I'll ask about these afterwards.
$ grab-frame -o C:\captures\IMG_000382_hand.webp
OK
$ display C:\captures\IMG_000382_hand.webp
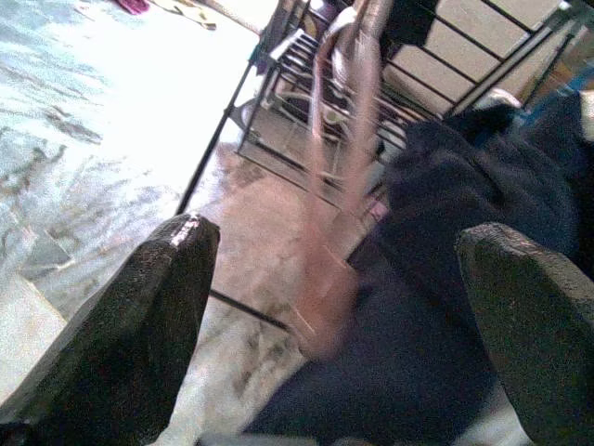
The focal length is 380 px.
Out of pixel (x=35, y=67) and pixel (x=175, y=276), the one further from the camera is pixel (x=35, y=67).
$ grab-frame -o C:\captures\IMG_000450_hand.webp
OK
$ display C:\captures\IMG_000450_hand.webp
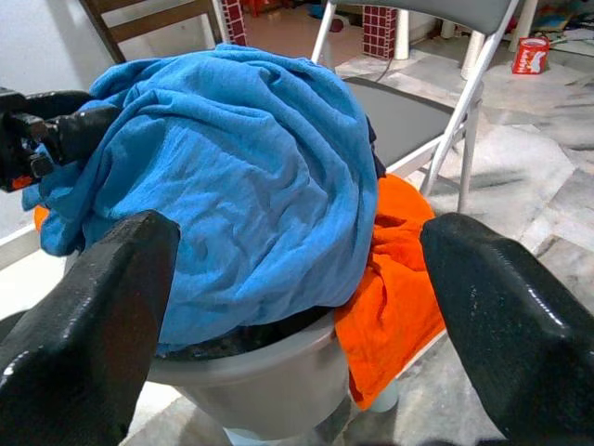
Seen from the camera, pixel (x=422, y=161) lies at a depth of 67 cm.
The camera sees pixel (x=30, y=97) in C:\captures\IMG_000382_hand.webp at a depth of 110 cm.
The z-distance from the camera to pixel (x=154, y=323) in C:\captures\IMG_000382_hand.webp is 7 cm.
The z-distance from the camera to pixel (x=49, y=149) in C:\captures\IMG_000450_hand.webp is 24 cm.
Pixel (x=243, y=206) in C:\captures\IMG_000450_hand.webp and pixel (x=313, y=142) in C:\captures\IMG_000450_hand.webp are 6 cm apart.
